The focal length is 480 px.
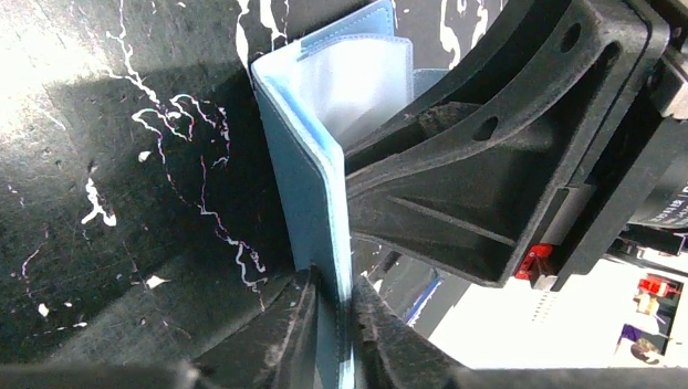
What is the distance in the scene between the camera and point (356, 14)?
20.0cm

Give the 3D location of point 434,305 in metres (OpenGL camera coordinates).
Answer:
(0.075, -0.093, -0.394)

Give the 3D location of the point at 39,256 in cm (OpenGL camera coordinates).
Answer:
(-8.0, -1.6, -12.2)

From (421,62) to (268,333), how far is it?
0.205 m

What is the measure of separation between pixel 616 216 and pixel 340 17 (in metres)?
0.126

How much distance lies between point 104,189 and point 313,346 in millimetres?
73

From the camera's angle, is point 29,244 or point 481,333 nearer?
point 29,244

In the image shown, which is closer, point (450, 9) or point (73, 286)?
point (73, 286)

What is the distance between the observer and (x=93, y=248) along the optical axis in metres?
0.134

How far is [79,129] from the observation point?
0.123 m

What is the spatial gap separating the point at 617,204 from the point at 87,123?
0.499 feet

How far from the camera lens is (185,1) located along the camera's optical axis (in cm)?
13.9

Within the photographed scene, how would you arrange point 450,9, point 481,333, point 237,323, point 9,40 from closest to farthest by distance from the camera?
point 9,40, point 237,323, point 450,9, point 481,333

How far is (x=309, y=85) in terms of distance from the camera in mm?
187

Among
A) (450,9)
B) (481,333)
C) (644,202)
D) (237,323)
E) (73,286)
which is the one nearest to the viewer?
(73,286)

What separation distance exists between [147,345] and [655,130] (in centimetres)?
16.6

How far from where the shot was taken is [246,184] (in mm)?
178

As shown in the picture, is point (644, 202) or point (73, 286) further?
point (644, 202)

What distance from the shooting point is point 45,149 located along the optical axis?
117 mm

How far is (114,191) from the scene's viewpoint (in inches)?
5.33

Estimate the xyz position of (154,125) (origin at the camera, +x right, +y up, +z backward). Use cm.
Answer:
(-5.6, 2.0, -14.0)

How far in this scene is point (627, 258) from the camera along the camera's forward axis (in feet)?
1.277

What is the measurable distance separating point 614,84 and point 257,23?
109mm
